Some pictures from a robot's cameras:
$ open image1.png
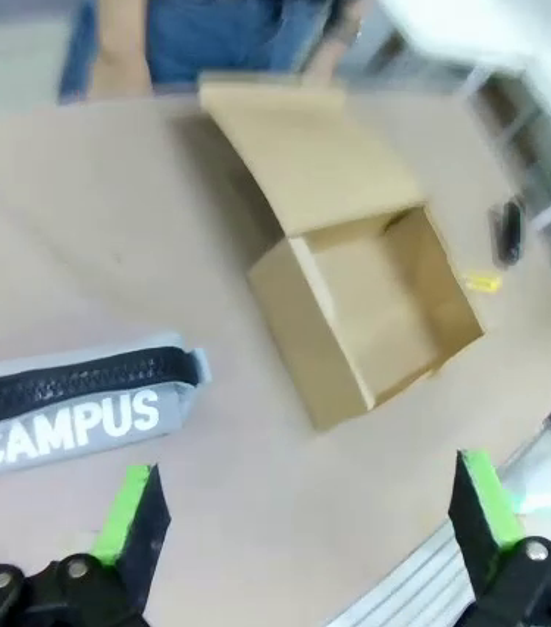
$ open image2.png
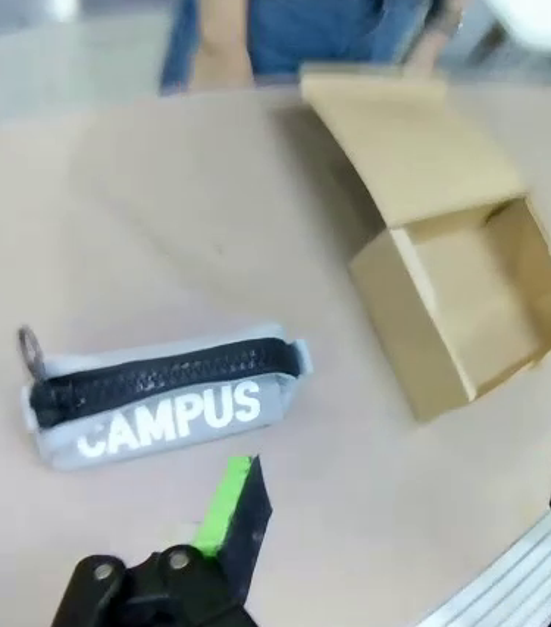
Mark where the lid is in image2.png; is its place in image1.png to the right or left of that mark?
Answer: left
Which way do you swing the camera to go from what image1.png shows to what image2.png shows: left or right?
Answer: left
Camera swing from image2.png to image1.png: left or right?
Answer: right
